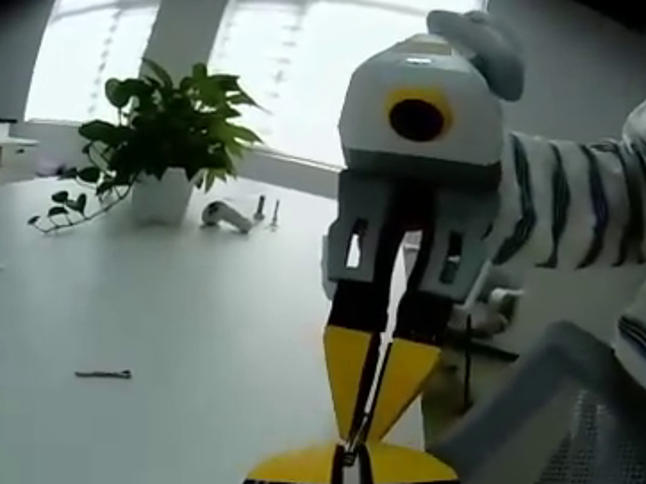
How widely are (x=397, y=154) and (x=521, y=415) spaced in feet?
0.700

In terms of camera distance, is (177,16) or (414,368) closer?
(414,368)

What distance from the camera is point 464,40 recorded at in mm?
148

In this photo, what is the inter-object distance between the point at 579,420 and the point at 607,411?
0.022 metres

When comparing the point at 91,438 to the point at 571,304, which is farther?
the point at 571,304

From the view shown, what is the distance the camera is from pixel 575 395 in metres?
0.201

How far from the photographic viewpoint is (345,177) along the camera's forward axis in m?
0.192

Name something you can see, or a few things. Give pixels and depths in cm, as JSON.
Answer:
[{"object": "potted plant", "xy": [168, 138], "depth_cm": 68.8}]

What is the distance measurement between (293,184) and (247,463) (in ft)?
7.309

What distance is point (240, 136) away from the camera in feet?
2.447

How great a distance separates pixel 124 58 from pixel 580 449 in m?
3.584

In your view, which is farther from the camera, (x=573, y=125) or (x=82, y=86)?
(x=82, y=86)

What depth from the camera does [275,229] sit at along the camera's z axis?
3.172ft

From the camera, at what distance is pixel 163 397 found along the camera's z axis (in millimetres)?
273

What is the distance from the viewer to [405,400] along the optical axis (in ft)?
0.440

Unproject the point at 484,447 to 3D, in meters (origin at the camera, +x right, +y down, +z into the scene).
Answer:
(0.126, 0.160, 0.245)

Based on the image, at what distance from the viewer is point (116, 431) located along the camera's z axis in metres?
0.219

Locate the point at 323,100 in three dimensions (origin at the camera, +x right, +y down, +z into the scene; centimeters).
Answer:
(-0.2, -92.0, 234.5)
